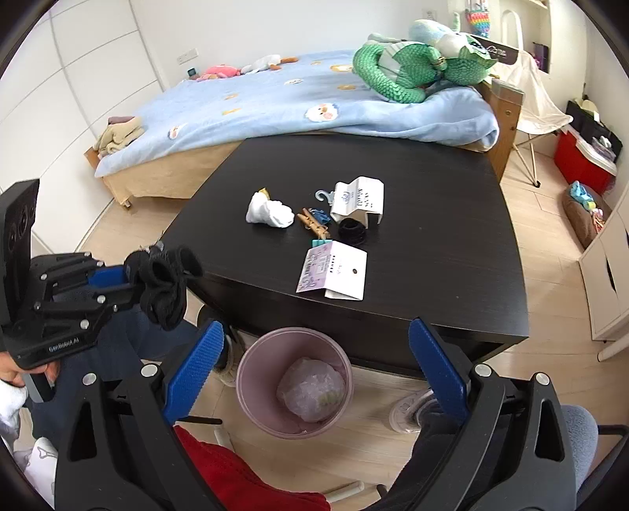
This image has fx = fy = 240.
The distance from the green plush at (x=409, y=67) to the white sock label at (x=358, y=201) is 0.44m.
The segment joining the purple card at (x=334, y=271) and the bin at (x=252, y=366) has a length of 0.29m.
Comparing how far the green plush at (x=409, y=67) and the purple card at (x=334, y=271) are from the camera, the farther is the green plush.
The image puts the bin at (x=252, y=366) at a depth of 0.43m.
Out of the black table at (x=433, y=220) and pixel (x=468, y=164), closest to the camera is the black table at (x=433, y=220).
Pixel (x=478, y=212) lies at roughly 0.30m from the camera.
